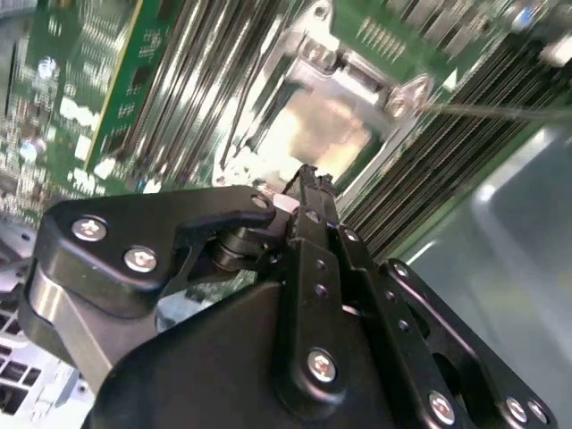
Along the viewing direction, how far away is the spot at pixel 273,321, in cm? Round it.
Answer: That's 8 centimeters.
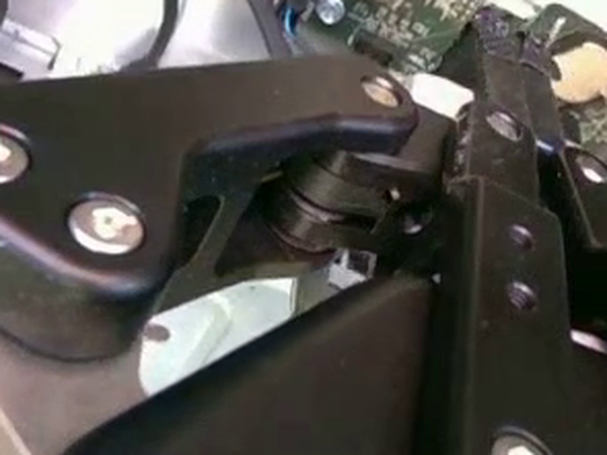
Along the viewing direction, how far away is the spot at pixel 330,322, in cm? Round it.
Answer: That's 8 centimeters.
